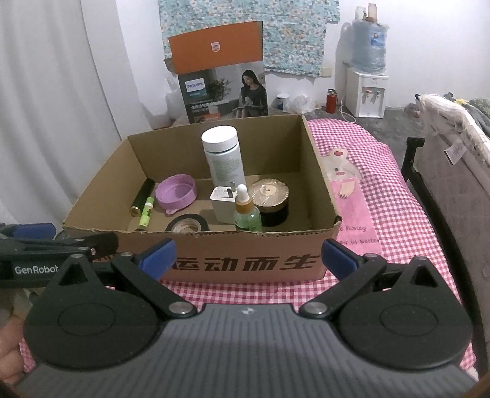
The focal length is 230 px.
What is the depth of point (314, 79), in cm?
155.6
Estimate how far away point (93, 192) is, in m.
0.292
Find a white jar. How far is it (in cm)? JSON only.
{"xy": [220, 140], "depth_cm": 30.7}
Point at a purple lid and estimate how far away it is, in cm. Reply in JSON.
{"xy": [176, 192], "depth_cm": 39.4}
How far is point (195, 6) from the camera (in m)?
1.207
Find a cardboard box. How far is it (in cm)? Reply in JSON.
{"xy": [278, 147], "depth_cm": 37.6}
